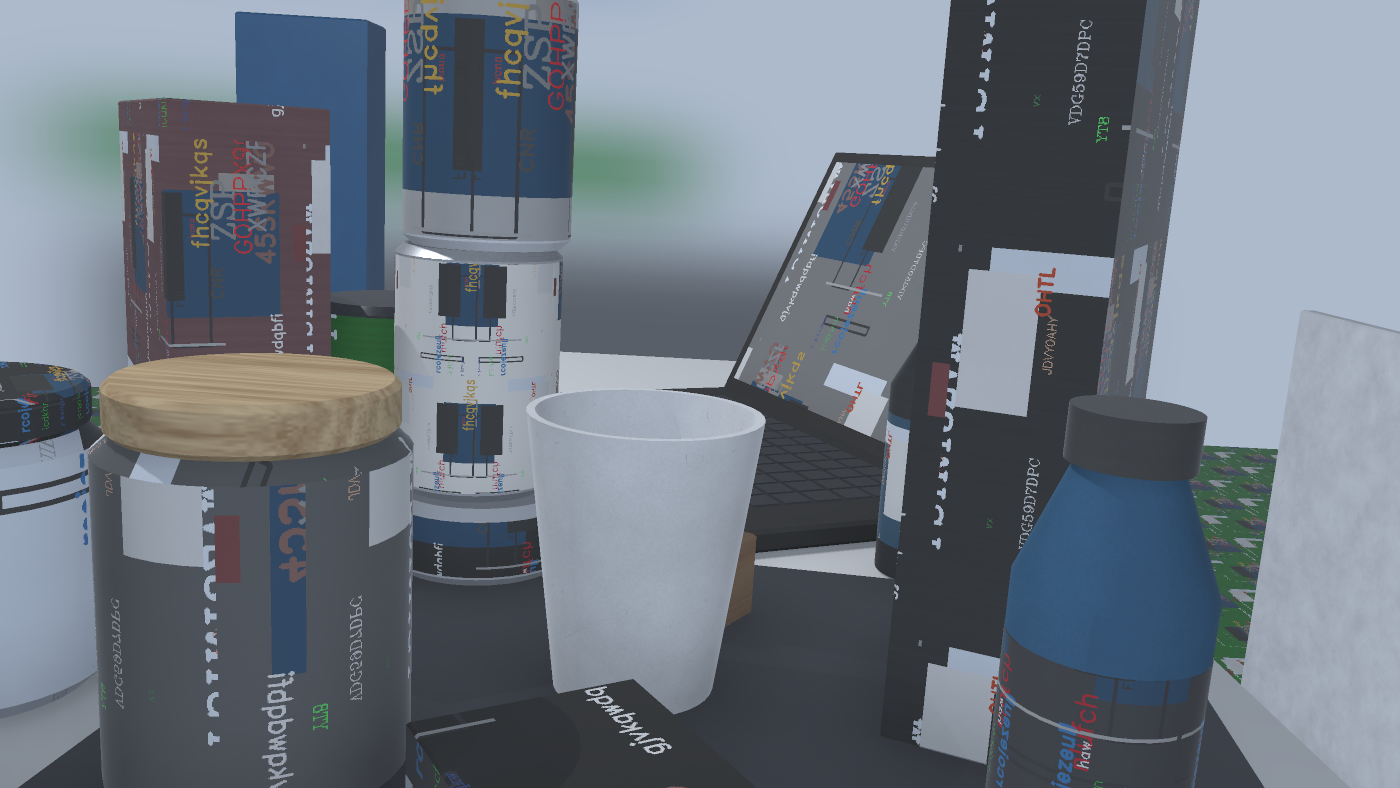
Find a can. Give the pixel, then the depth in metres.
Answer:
[474, 364], 0.503 metres

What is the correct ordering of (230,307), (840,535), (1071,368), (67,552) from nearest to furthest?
(1071,368) → (67,552) → (230,307) → (840,535)

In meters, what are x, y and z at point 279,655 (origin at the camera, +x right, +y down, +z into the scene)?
(-0.110, 0.069, 0.310)

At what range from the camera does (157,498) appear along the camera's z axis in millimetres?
298

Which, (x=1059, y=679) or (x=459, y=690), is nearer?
(x=1059, y=679)

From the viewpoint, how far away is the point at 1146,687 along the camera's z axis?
260mm

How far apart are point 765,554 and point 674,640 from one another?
18.9 centimetres

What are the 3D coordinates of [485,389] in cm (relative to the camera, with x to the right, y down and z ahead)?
(-9.2, -0.2, 50.6)

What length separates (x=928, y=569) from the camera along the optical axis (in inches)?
15.16

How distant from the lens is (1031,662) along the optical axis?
0.272 metres

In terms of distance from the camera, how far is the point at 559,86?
49.8cm

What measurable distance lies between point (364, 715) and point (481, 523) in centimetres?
18.0

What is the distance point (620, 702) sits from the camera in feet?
1.156

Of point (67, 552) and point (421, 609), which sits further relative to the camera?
point (421, 609)

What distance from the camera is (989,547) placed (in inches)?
14.76

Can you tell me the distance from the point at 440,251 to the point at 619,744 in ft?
0.811

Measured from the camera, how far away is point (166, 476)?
0.979 ft

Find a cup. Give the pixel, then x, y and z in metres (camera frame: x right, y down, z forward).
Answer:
(640, 533), at (-0.019, 0.045, 0.383)

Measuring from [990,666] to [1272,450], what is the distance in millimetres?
5135
